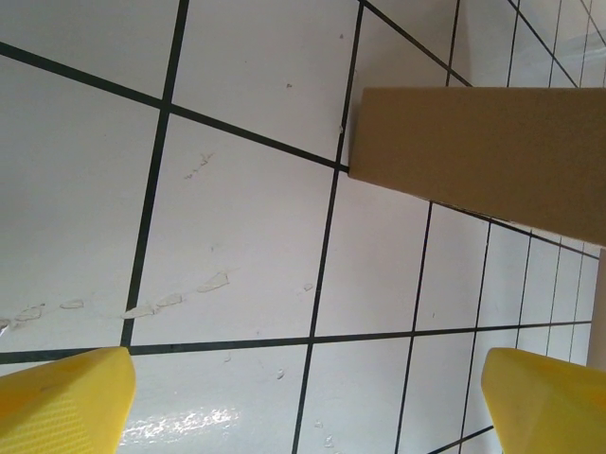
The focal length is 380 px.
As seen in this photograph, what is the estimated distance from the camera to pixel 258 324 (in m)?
0.188

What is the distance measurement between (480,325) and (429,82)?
0.725 feet

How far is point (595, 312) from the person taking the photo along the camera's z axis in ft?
1.957

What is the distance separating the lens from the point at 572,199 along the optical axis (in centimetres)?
14.3

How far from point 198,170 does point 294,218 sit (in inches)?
2.29

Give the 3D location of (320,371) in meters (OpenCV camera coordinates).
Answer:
(0.011, 0.083, 0.217)

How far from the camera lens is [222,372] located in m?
0.177

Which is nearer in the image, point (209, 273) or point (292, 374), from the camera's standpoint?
point (209, 273)

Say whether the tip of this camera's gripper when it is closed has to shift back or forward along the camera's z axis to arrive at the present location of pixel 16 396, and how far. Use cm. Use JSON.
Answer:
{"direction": "back", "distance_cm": 2.3}

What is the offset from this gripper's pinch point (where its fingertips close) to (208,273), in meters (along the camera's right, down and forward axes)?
(-0.043, -0.014, 0.075)

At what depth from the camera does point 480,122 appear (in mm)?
166

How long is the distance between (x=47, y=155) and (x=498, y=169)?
6.94 inches

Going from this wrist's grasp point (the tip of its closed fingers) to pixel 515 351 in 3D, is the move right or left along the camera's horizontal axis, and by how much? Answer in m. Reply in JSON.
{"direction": "right", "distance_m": 0.047}

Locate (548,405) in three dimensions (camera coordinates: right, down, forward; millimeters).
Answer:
(47, 33, 70)

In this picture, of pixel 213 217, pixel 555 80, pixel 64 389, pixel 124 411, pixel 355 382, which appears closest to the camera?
pixel 64 389

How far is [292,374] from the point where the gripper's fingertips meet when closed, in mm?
119

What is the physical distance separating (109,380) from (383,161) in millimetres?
167

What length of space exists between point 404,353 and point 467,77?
0.729 feet

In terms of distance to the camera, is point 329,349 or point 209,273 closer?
point 209,273

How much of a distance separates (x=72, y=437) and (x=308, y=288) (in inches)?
5.69

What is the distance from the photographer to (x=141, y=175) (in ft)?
0.486

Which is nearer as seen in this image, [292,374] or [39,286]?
[39,286]

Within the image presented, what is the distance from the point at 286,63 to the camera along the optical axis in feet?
0.618

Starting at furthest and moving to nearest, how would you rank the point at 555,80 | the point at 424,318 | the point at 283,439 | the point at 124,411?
the point at 555,80 > the point at 424,318 > the point at 283,439 > the point at 124,411

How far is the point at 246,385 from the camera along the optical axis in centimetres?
18.6

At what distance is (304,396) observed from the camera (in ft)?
0.691

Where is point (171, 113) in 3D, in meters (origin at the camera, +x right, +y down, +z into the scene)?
(-0.053, -0.048, 0.154)
